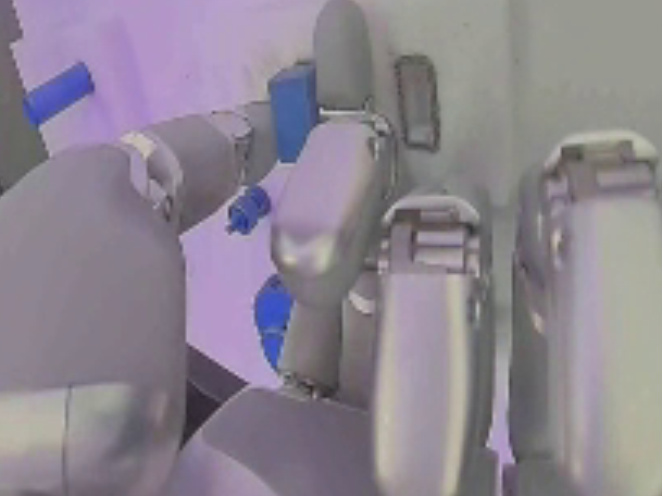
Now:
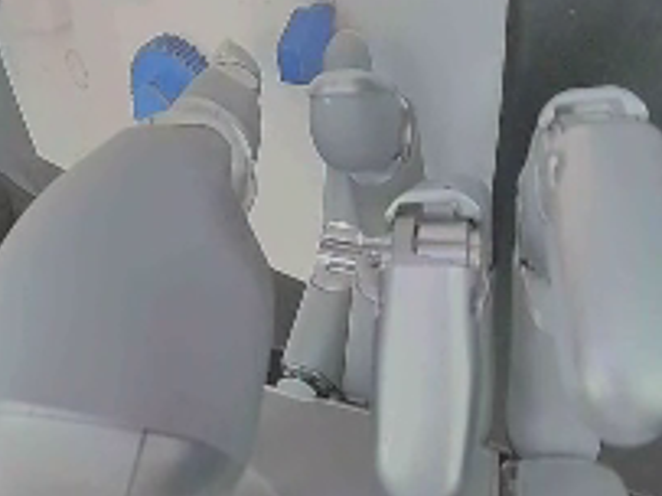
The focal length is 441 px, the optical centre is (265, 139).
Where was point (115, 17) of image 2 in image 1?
[237, 241]
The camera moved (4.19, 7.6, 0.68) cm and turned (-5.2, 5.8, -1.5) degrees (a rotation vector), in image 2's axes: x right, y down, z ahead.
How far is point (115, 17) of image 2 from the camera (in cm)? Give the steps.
Same point in image 1: (237, 241)
Lens distortion: too large to triangulate
Estimated depth: about 23.2 cm
